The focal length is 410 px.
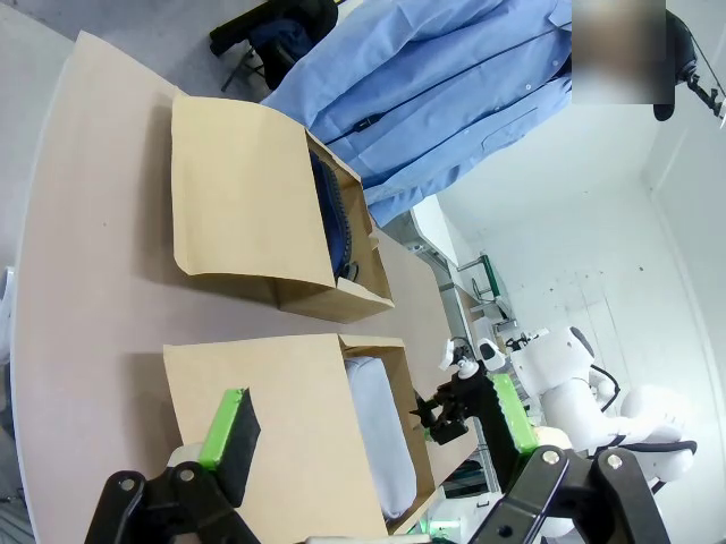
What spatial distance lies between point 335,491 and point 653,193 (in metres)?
3.848

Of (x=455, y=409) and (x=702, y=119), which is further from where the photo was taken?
(x=702, y=119)

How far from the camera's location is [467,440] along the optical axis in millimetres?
1021

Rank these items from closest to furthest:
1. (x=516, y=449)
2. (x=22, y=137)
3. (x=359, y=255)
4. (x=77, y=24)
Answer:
(x=516, y=449), (x=359, y=255), (x=22, y=137), (x=77, y=24)

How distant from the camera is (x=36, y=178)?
9.68 inches

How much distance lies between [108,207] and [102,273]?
0.208 ft

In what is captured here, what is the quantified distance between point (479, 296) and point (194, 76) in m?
2.048

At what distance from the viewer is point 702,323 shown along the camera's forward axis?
254.3cm

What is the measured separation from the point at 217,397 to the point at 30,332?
0.498ft

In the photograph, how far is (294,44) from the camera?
6.311ft

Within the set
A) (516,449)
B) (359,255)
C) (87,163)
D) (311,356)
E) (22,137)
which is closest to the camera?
(516,449)

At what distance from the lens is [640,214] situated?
9.852 ft

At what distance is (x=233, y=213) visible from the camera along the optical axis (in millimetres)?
388

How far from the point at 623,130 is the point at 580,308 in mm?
1467

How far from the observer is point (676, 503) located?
6.786 feet

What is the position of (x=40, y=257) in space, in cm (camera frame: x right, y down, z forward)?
(-23.8, -1.5, 23.8)

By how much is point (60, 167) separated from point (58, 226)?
2.18 inches

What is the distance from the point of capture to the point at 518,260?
337.3cm

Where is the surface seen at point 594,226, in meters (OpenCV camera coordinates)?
(2.006, -0.449, 3.152)

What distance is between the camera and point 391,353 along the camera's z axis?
1.938 ft

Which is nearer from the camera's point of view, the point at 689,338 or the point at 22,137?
the point at 22,137

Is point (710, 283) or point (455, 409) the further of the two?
point (710, 283)

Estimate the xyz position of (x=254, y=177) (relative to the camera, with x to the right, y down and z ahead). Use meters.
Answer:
(-0.115, -0.107, 0.420)
